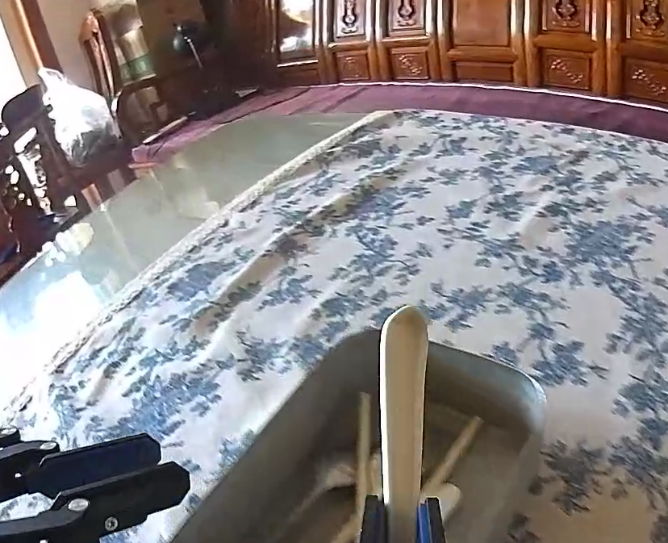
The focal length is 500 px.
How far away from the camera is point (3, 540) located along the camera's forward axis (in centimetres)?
10.8

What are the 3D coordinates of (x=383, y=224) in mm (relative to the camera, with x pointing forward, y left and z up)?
(483, -47, 46)

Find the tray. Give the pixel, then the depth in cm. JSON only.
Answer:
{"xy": [259, 461], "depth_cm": 23.5}

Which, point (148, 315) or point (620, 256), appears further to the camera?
point (148, 315)

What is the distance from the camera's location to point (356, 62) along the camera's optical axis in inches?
61.71

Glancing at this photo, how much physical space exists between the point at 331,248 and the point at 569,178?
0.263 meters

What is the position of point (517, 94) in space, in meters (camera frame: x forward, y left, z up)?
(1.153, -0.439, 0.470)

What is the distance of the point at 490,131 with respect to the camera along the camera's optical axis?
63.8 centimetres

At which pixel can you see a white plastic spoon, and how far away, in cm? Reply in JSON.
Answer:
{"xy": [400, 413], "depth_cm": 12.5}

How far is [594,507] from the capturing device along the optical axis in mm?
203

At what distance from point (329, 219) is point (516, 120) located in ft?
1.117

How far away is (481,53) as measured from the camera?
50.36 inches

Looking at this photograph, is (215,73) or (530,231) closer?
(530,231)

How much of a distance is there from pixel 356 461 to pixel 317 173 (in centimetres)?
44.8

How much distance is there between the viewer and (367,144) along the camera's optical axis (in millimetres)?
675

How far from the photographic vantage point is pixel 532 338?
12.28 inches

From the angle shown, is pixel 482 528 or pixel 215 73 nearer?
pixel 482 528

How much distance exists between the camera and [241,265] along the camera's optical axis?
19.35 inches

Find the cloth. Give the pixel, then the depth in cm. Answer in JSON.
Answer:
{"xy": [646, 268], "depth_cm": 34.3}

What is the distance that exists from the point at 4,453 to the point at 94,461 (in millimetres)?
41
